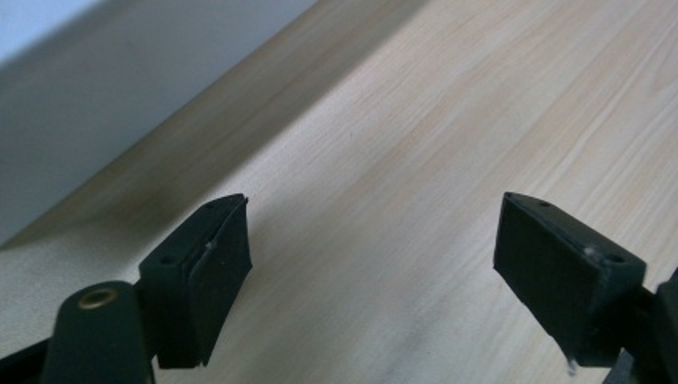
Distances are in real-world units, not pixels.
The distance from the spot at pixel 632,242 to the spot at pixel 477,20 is 134 millimetres.
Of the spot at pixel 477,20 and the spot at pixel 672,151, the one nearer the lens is the spot at pixel 477,20.
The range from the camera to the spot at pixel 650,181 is 179 millimetres.
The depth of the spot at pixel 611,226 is 169 millimetres.
